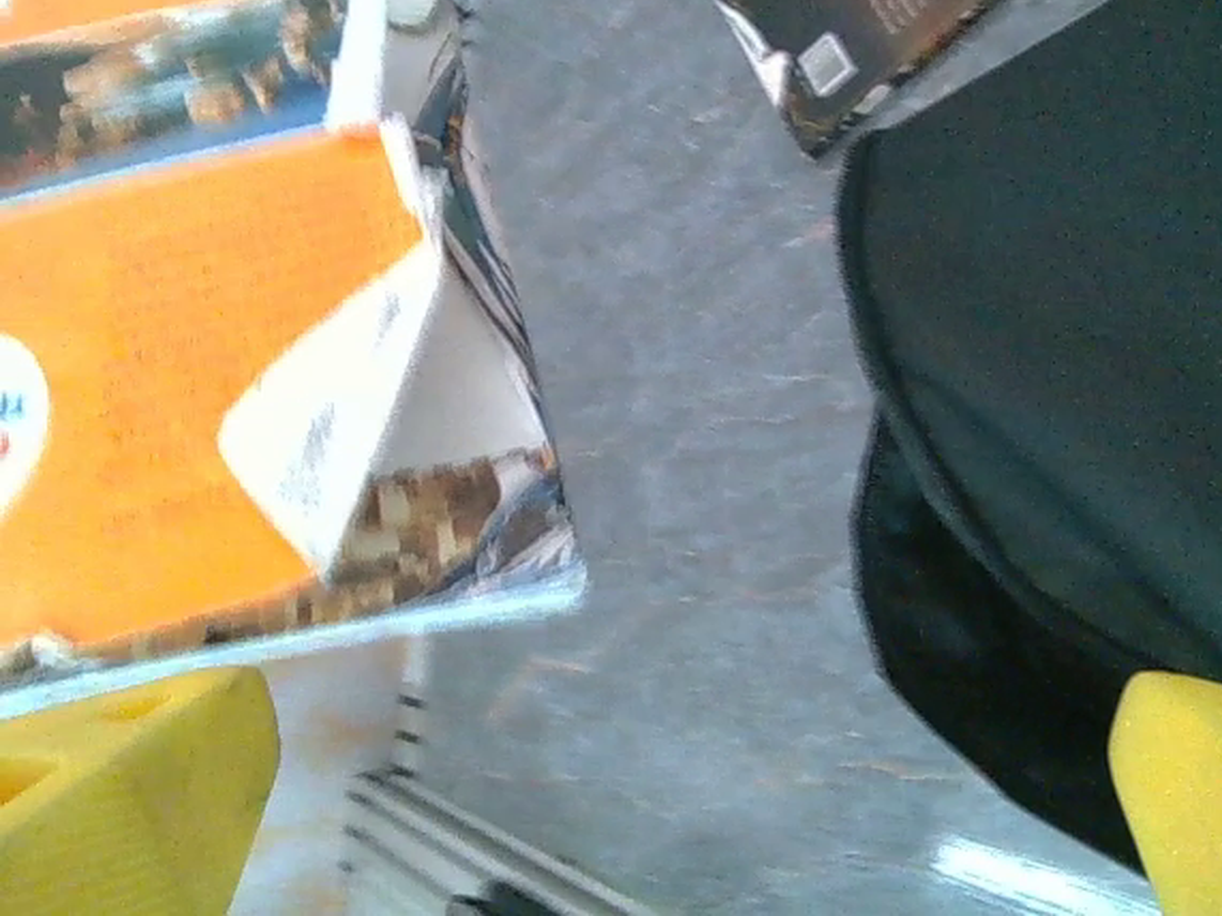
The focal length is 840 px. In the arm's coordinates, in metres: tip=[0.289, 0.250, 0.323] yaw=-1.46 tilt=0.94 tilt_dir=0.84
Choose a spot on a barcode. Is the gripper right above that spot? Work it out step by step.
Barcode: pixel (825, 60)
Where the gripper would land: (1182, 613)
Gap right in the image ~ -0.164 m
Gap up in the image ~ 0.290 m
Image right, in the arm's axes = (cos(yaw), sin(yaw)) = (cos(-1.46), sin(-1.46)) = (0.111, -0.994)
Image up, in the arm's axes = (-sin(yaw), cos(yaw)) = (0.994, 0.111)
Move = gap right * image right + gap up * image up = -0.164 * (0.111, -0.994) + 0.290 * (0.994, 0.111) = (0.270, 0.195) m
Goal = tip + move = (0.289, 0.250) + (0.270, 0.195) = (0.559, 0.445) m
Length of the move = sqrt(0.270**2 + 0.195**2) = 0.333 m
Lined up (within 0.02 m)? 0.333 >= 0.02, so no
